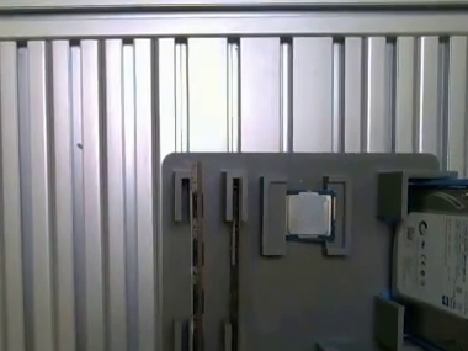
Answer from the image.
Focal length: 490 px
For the square silver processor chip versus the grey plastic holder tray located at (307, 294) in the camera frame, the vertical direction is up.
Answer: to be horizontally centred in the photo, the grey plastic holder tray located at (307, 294) moves left.
